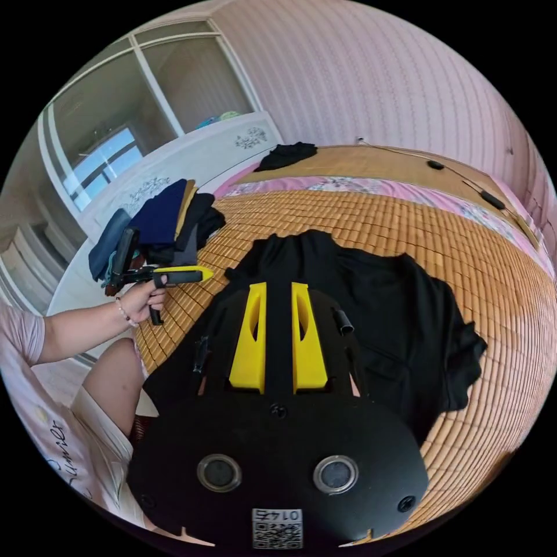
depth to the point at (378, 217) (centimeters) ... 36.5
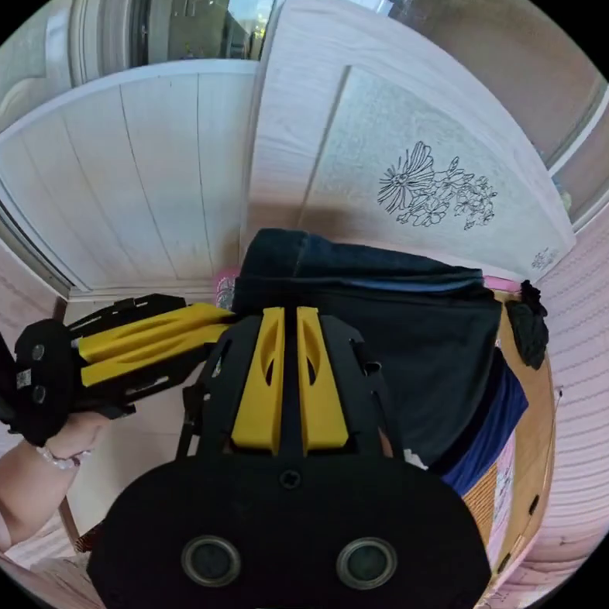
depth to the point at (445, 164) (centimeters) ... 28.3
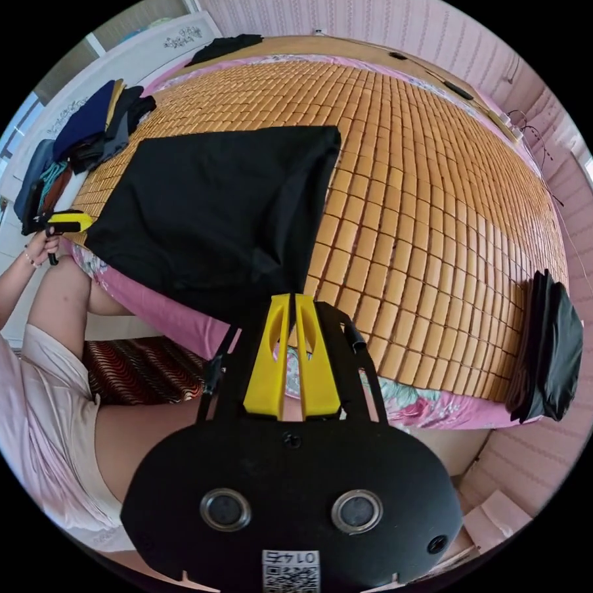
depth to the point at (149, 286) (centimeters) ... 21.1
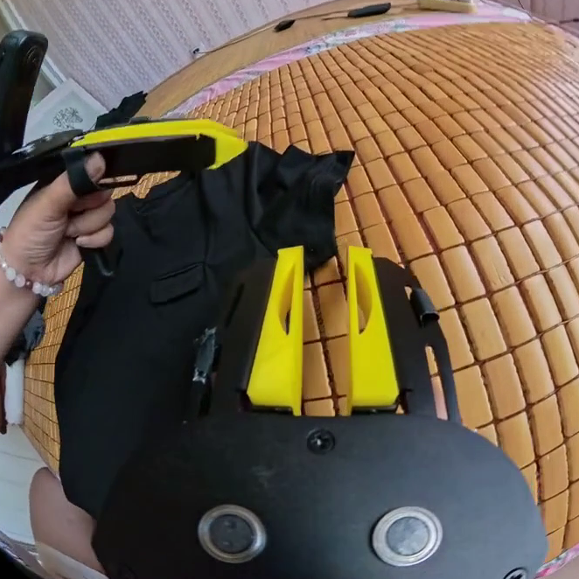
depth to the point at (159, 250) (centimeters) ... 29.3
